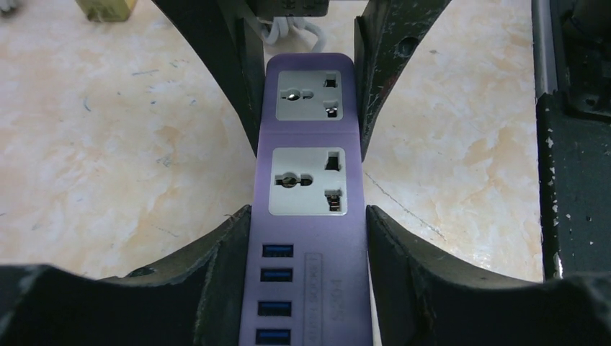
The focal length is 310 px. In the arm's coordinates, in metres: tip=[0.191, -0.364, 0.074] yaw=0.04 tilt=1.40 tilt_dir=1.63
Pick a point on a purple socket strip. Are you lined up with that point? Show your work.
Purple socket strip: pixel (306, 304)
Where the gripper would land if lowered straight down: (310, 213)
Error right in the image ≈ 0.000 m
Error up in the image ≈ -0.043 m
Image right, in the arm's axes = (cos(yaw), sin(yaw)) = (cos(0.04), sin(0.04)) = (0.999, 0.040)
Image up, in the arm's axes = (-sin(yaw), cos(yaw)) = (-0.040, 0.999)
Move = error right * image right + error up * image up = 0.000 * (0.999, 0.040) + (-0.043) * (-0.040, 0.999) = (0.002, -0.043) m
Target = tip + move = (0.191, -0.364) + (0.002, -0.043) = (0.193, -0.407) m
Distance to move = sqrt(0.002^2 + (-0.043)^2) = 0.043 m
Lined up (within 0.02 m)? 0.043 >= 0.02, so no
